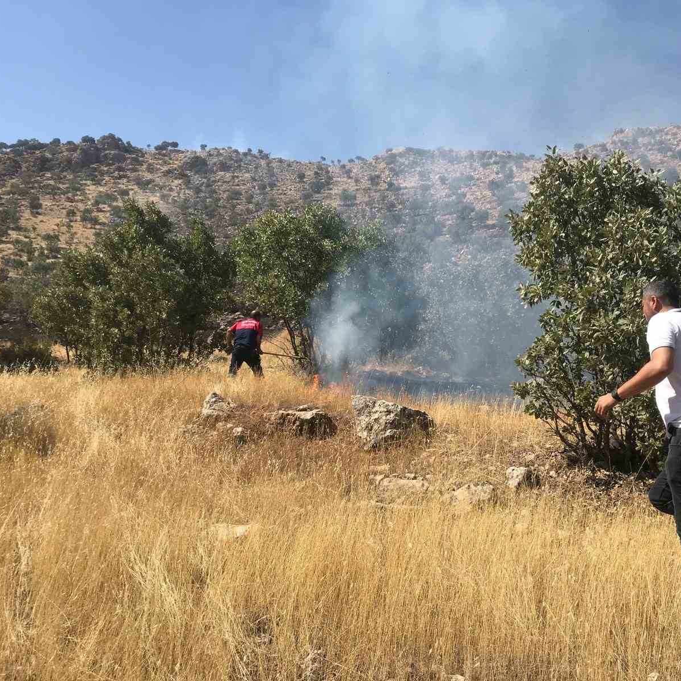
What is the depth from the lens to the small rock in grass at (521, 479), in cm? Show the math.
Edge pixels: (506, 478), (540, 478)
True size parallel to the image plane ~ 35.1 cm
Apparent size = 540 - 506 = 34 px
Focal length ~ 520 px
Depth = focal length * true size / apparent size = 520 * 35.1 / 34 = 536.8 cm
